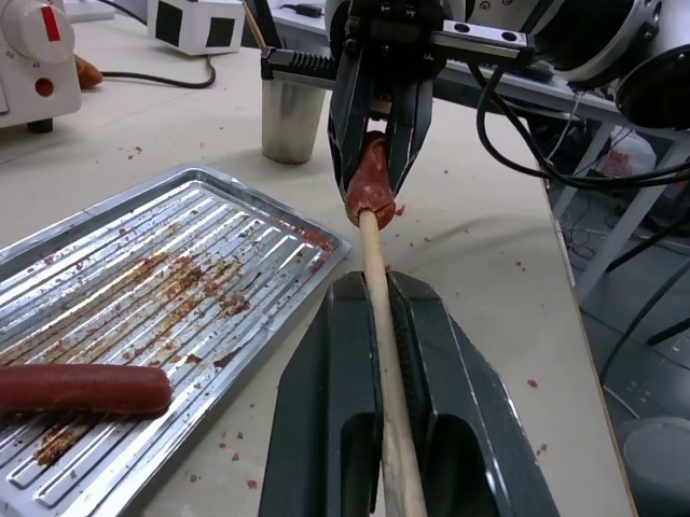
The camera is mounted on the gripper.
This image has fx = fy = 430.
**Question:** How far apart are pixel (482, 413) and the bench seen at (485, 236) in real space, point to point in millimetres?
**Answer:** 304 millimeters.

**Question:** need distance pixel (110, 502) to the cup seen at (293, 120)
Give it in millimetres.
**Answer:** 309 millimeters.

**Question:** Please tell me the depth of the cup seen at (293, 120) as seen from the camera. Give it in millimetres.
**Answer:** 369 millimeters.

